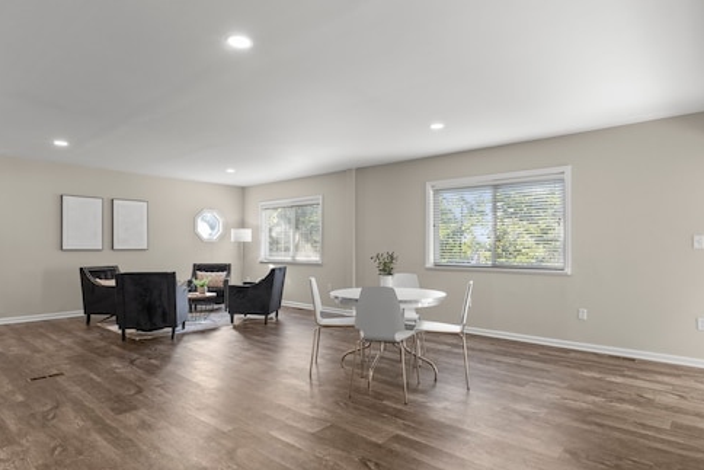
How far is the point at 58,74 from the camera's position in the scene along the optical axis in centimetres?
327

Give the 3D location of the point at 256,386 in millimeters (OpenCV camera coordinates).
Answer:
(-790, 1254, 3403)

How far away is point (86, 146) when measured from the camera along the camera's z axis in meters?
5.58

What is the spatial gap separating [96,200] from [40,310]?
76.8 inches

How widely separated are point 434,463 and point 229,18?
108 inches

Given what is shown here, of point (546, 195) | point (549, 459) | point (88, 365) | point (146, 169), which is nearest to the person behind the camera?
point (549, 459)

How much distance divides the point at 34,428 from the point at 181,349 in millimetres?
2041

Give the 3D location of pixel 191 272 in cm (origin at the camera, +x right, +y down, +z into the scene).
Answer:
(-322, 77, 828)

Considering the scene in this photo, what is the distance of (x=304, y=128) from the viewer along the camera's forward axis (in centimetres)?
473

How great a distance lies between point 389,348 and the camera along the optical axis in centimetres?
479

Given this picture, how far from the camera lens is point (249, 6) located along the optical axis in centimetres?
233

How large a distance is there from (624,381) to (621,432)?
120 centimetres

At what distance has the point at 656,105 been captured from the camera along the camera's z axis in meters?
3.92

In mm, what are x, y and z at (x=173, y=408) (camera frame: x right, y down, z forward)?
(-1275, 1240, 2929)

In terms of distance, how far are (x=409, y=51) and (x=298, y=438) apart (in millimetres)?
2588

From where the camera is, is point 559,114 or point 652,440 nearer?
point 652,440

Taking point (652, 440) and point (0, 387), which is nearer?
point (652, 440)

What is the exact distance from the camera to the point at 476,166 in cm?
563

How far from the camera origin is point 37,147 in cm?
568

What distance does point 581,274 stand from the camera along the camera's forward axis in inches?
187

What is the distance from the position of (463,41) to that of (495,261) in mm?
3348

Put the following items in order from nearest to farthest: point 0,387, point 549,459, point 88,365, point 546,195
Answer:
point 549,459 → point 0,387 → point 88,365 → point 546,195

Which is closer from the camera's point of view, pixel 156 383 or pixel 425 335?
pixel 156 383
